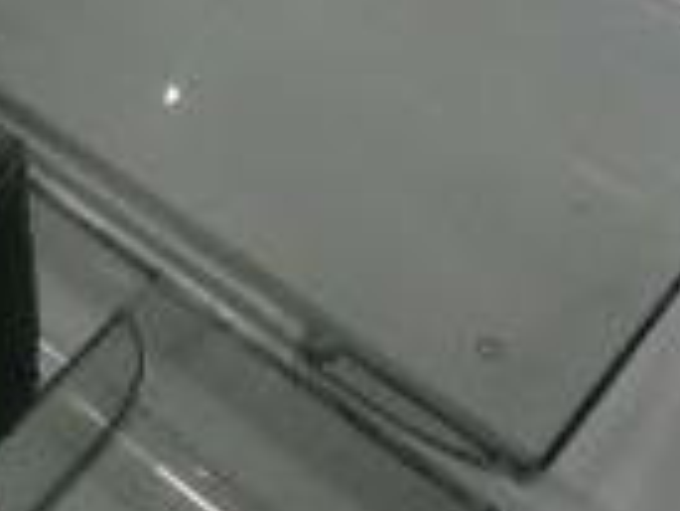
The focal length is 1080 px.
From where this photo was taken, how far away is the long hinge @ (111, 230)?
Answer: Roughly 14.1 cm
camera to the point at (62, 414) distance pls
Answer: Roughly 17.5 cm
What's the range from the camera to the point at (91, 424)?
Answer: Roughly 17.3 cm
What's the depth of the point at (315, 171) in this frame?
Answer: Roughly 19.9 cm
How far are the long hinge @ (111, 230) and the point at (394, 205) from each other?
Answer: Roughly 6.7 cm
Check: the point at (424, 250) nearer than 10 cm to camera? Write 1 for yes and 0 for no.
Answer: 0
